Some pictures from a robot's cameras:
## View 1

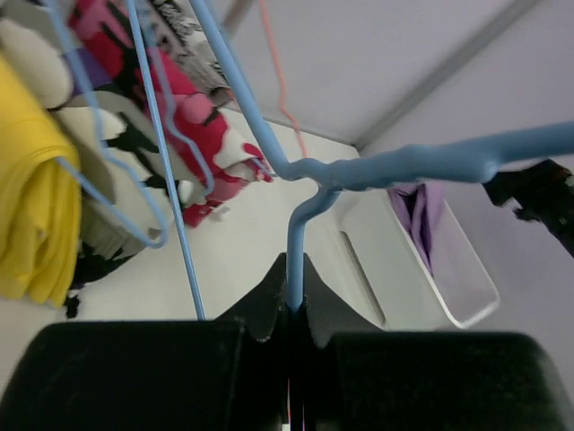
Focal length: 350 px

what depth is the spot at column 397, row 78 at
~94.0 centimetres
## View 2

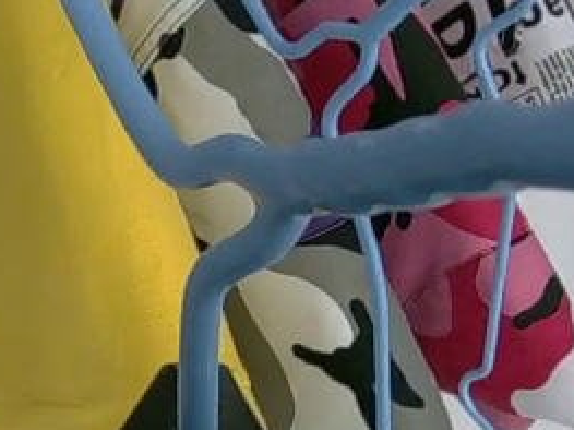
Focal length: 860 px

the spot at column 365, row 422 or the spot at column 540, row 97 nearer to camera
The spot at column 365, row 422
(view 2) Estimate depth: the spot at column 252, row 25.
~35.9 centimetres
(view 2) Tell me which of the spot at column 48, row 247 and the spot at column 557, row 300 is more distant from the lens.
The spot at column 557, row 300
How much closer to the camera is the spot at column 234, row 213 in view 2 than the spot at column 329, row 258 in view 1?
41.6 centimetres
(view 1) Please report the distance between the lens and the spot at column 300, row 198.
~82.3 centimetres
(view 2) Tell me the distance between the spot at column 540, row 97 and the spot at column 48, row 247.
~26.5 centimetres
